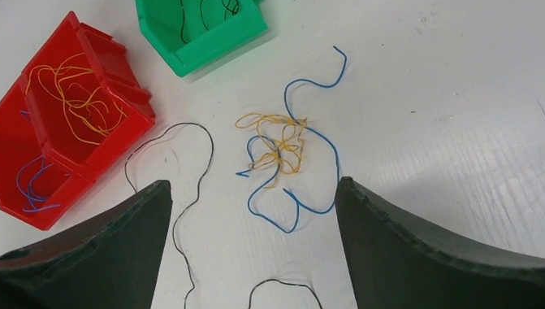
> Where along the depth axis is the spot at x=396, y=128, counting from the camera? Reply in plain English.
Approximately 32.1 cm.
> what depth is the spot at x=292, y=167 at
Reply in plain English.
36.0 cm, roughly.
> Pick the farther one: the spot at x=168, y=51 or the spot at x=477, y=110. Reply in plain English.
The spot at x=168, y=51.
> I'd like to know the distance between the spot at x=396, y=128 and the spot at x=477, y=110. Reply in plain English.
Roughly 6.4 cm.
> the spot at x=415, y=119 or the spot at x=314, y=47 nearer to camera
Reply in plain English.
Pretty sure it's the spot at x=415, y=119.
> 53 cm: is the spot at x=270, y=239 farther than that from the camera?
no
